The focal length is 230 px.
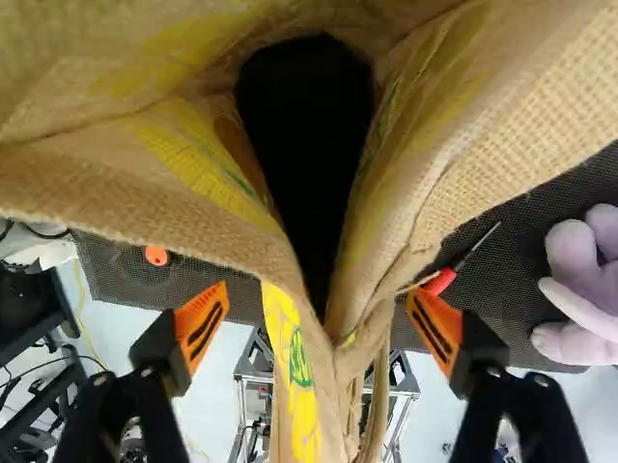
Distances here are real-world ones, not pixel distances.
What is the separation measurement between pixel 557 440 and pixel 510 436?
260.1 cm

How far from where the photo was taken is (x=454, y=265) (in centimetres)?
40.4

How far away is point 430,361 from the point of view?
4.551 feet

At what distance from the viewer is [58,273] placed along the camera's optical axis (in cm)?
128.6

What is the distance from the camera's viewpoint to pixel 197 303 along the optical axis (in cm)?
14.6

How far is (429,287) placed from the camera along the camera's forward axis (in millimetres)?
413

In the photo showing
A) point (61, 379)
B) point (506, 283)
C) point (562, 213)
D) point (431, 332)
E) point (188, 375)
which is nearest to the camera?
point (188, 375)

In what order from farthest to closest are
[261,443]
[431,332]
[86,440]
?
[261,443], [431,332], [86,440]

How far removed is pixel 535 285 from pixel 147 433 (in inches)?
22.88

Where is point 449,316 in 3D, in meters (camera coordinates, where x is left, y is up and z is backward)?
(-0.078, -0.045, -0.136)

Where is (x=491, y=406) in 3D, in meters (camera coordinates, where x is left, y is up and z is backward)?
(-0.070, -0.067, -0.091)

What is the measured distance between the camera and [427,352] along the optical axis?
1.648 feet

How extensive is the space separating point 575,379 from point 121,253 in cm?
238.8

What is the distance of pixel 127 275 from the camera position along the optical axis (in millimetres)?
463

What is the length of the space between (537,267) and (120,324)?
6.462 ft

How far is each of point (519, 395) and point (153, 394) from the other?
0.16 m

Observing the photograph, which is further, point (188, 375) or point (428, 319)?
point (428, 319)

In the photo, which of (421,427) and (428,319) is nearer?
(428,319)

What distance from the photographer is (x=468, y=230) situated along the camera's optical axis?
38.8 cm

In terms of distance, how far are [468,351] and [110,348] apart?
2.10 meters

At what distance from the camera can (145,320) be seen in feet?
4.57

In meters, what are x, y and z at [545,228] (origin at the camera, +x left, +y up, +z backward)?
(-0.381, 0.021, -0.379)

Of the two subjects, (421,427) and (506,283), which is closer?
(506,283)
